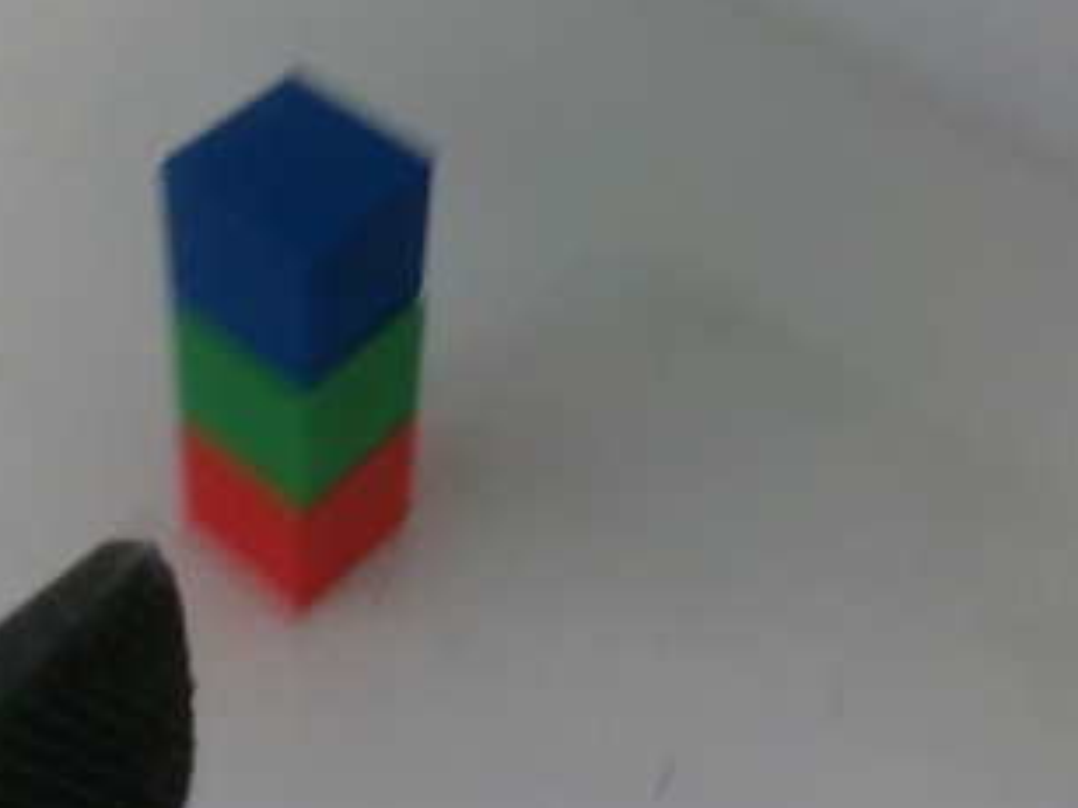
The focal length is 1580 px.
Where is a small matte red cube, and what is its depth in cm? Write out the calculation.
Location: (299, 547)
Opposite edges: (191, 518), (404, 515)
Size in pixels = sqrt((404 - 191)^2 + (518 - 515)^2) = 213 px
Physical size ≈ 6.6 cm
Distance = focal length * physical size / size in pixels = 1580 * 6.6 / 213 = 49.0 cm
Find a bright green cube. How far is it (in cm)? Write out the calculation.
Location: (299, 431)
Opposite edges: (183, 405), (414, 405)
Size in pixels = 414 - 183 = 231 px
Physical size ≈ 6.6 cm
Distance = focal length * physical size / size in pixels = 1580 * 6.6 / 231 = 45.1 cm
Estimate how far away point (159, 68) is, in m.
0.663
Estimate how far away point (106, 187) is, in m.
0.608
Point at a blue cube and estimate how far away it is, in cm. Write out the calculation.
Location: (299, 187)
Opposite edges: (185, 147), (409, 302)
Size in pixels = sqrt((409 - 185)^2 + (302 - 147)^2) = 272 px
Physical size ≈ 7.3 cm
Distance = focal length * physical size / size in pixels = 1580 * 7.3 / 272 = 42.4 cm
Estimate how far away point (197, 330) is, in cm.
42.8
